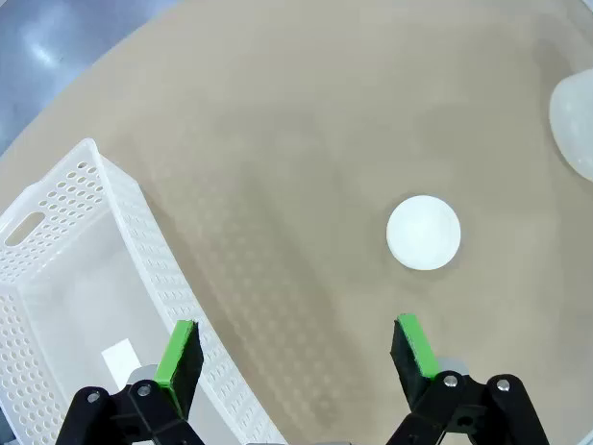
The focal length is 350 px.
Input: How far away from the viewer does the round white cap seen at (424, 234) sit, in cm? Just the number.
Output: 23.8
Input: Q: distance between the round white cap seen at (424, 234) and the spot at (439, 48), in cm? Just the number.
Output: 17.3
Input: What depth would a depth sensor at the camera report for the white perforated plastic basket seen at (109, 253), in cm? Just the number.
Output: 26.8
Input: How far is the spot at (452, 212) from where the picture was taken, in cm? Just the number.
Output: 23.7
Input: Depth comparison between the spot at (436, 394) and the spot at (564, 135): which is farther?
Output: spot at (564, 135)
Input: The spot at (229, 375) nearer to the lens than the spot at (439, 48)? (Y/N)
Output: Y
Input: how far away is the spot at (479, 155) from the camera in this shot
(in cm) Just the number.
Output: 25.1
